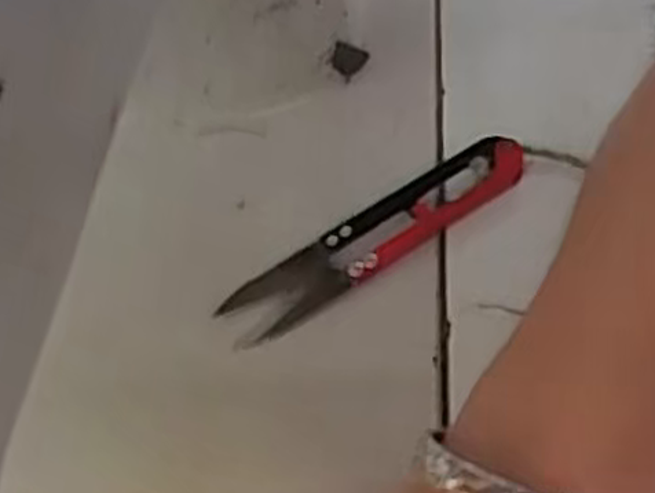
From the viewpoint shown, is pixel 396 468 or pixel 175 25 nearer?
pixel 396 468

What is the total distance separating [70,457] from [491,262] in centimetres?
13.5

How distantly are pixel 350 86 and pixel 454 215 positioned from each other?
7.0cm

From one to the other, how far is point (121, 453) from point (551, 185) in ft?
0.510

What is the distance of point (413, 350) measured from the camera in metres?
0.302

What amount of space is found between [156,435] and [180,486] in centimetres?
1.8

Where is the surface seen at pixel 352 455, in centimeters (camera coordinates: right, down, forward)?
(0.7, 5.7, 28.8)

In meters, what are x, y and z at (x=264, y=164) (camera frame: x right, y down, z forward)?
(-0.021, -0.028, 0.354)

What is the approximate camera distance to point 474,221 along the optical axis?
326mm

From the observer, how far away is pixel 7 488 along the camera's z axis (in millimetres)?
300

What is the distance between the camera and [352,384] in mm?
297

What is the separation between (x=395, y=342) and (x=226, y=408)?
2.03 inches

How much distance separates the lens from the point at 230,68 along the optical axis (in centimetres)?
34.7

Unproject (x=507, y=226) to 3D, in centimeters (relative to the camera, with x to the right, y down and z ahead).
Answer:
(5.7, -0.6, 32.7)

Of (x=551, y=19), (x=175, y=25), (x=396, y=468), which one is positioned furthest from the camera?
(x=551, y=19)

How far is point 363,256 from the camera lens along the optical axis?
319mm

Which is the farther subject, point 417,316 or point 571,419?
point 417,316

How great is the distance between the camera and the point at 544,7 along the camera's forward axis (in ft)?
1.288

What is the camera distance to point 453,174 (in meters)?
0.335

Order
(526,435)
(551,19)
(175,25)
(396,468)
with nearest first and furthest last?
1. (526,435)
2. (396,468)
3. (175,25)
4. (551,19)

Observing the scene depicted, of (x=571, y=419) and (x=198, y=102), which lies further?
(x=198, y=102)

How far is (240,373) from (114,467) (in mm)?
43

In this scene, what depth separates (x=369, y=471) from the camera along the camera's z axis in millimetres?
286
